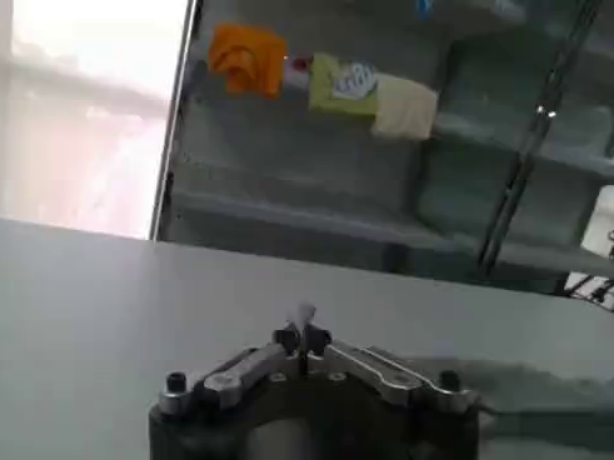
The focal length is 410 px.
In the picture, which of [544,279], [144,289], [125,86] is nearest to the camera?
[144,289]

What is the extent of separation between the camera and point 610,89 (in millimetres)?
1826

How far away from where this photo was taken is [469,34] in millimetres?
1476

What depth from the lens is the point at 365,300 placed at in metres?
0.543

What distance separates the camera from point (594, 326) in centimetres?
70.5

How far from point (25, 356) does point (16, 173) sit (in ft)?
4.845

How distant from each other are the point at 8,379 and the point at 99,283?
6.01 inches

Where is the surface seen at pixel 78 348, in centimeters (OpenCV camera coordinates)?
(-17.5, 9.0, 30.0)

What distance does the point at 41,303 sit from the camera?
33.8cm

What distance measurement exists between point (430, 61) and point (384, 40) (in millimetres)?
207

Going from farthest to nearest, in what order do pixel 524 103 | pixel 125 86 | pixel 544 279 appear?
pixel 544 279 → pixel 125 86 → pixel 524 103

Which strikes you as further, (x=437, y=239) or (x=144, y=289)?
(x=437, y=239)

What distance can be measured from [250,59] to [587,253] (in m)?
1.713

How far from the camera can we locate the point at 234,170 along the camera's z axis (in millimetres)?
1432

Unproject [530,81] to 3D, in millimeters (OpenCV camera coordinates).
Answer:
(632, -421, 1222)

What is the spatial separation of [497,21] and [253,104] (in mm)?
790

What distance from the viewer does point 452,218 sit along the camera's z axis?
1423 millimetres

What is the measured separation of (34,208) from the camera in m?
1.479

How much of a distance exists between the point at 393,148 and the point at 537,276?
1.016m

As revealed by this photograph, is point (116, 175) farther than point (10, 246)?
Yes

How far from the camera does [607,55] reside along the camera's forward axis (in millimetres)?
1385

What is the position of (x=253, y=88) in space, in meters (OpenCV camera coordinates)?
(-0.134, -0.348, 1.009)

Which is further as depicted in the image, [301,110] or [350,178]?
[350,178]
